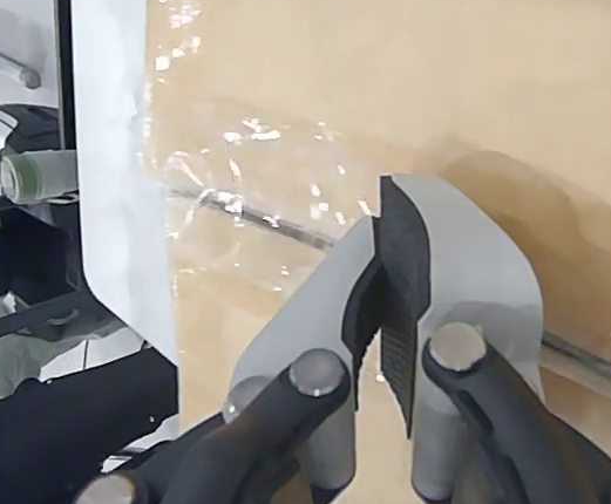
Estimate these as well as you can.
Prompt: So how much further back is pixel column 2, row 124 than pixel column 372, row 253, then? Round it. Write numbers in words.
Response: fifty inches

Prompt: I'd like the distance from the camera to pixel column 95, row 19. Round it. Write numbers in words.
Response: twenty inches

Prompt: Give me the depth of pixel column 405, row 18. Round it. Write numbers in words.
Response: six inches

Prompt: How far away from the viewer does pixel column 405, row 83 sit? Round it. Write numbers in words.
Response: six inches

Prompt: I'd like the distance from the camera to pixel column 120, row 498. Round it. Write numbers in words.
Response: three inches

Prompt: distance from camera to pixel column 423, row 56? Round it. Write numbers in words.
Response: six inches

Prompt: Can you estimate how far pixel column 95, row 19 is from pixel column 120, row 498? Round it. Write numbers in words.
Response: twenty inches

